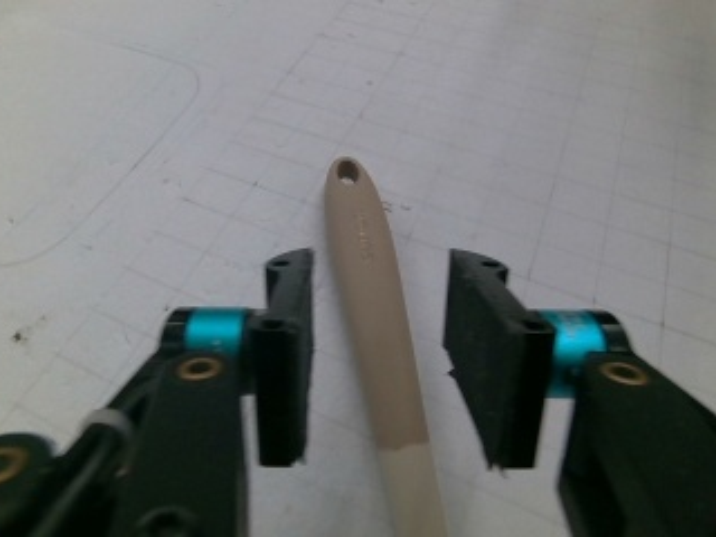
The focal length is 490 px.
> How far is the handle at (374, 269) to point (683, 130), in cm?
17.6
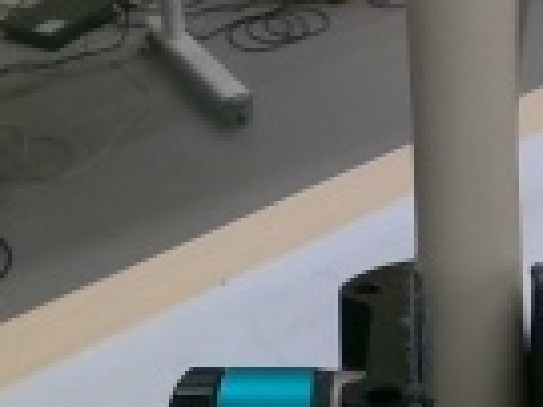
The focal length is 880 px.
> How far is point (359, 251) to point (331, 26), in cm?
188.6
